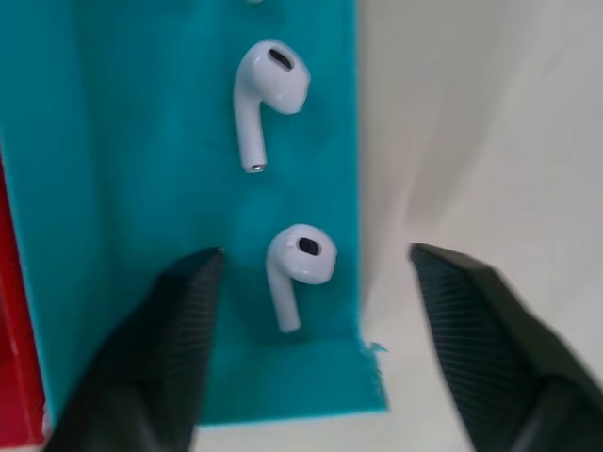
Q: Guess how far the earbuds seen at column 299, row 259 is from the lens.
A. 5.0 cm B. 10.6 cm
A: B
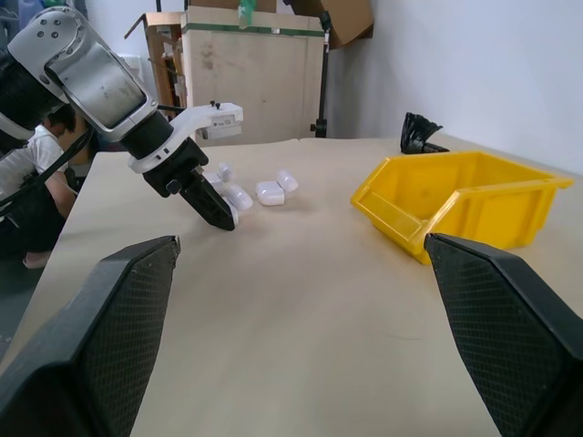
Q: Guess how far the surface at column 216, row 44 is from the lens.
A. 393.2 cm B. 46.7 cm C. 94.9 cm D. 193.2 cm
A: C
